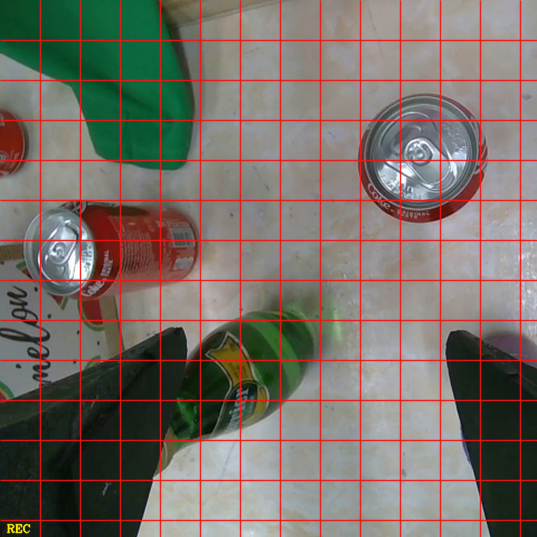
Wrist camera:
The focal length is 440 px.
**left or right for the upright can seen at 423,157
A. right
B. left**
A

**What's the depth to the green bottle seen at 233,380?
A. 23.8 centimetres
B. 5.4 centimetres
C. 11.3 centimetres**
A

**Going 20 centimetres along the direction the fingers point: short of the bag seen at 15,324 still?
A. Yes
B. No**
B

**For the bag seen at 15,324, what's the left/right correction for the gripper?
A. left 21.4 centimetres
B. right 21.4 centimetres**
A

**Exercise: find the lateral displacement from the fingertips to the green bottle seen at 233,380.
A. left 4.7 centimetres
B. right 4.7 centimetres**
A

